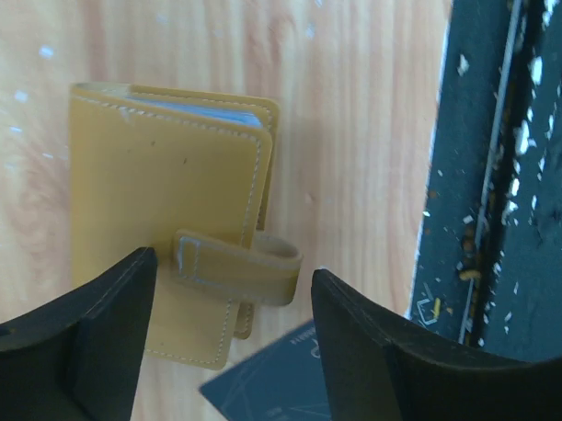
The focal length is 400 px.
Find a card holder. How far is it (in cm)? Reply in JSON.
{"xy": [171, 146], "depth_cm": 13.3}
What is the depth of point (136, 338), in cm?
11.9
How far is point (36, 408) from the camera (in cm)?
6.2
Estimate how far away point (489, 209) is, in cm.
15.9
